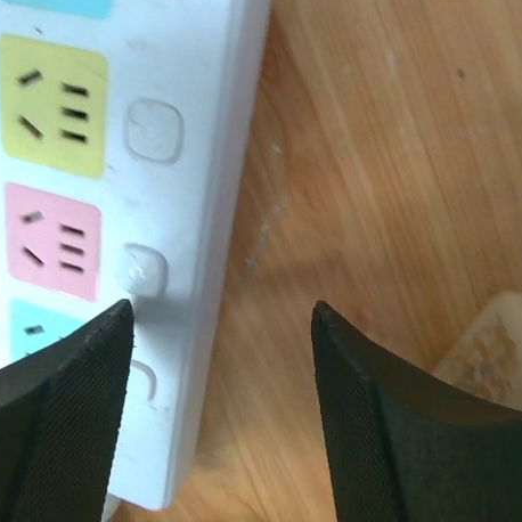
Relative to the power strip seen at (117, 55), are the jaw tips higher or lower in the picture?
lower
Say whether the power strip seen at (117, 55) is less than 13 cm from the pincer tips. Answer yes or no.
yes
